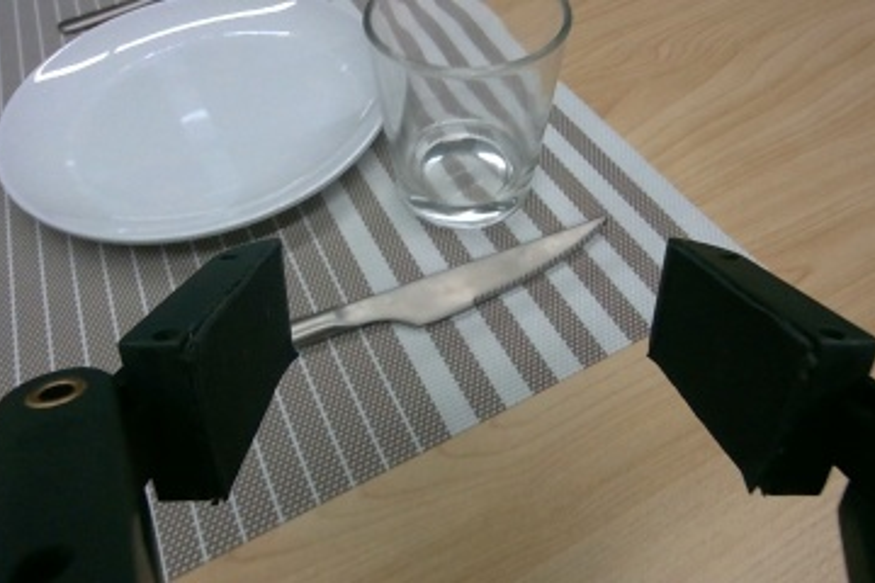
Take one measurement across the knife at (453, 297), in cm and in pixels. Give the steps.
True span ≈ 1.9 cm
Endpoints: (445, 271), (458, 313)
Span in pixels = √((458 - 445)² + (313 - 271)²) = 44 px
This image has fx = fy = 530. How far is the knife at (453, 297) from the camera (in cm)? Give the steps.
Depth = focal length · true span / span in pixels = 530 · 1.9 / 44 = 22.9 cm
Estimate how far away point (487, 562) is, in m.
0.167
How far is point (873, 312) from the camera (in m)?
0.213
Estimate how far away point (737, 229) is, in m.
0.238
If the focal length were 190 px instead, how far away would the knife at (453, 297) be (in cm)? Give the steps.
Depth = focal length · true span / span in pixels = 190 · 1.9 / 44 = 8.2 cm
